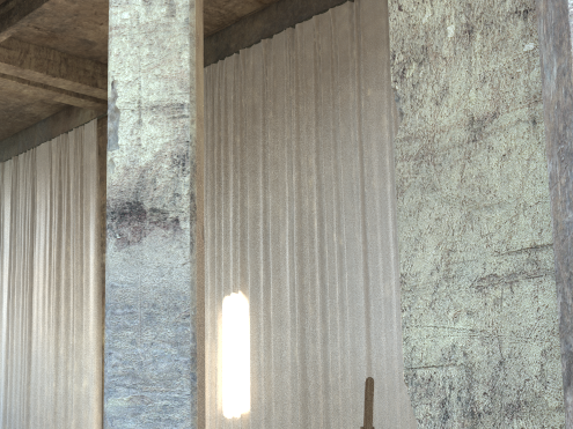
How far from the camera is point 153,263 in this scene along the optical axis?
3569mm

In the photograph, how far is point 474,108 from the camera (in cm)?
348

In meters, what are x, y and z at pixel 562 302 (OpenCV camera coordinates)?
(0.65, 0.21, 2.46)

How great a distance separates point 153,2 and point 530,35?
4.47 ft

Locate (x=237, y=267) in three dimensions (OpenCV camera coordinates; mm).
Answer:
(-822, 898, 17051)

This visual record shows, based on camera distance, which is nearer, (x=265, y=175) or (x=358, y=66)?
(x=358, y=66)

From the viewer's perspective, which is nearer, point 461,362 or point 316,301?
point 461,362

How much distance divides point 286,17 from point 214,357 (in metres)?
5.85

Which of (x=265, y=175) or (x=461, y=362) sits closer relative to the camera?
(x=461, y=362)

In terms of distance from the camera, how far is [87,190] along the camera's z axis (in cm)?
2083

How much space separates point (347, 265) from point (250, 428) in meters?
3.19

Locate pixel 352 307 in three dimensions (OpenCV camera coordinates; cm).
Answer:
(96, 137, 1502)

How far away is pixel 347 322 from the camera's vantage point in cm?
1501

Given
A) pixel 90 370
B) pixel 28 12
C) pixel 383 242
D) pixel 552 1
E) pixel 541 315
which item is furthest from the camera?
pixel 90 370

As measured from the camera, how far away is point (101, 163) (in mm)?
20891

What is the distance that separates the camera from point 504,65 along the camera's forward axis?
11.2 feet

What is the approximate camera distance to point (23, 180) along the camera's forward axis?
2284 cm

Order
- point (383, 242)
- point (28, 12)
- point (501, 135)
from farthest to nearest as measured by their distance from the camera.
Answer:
point (28, 12), point (383, 242), point (501, 135)

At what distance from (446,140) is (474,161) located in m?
0.15

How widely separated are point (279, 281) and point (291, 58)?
12.0 feet

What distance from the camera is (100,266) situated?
20.3 m

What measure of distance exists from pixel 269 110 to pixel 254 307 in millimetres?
3272

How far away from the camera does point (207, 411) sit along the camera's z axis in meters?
17.1
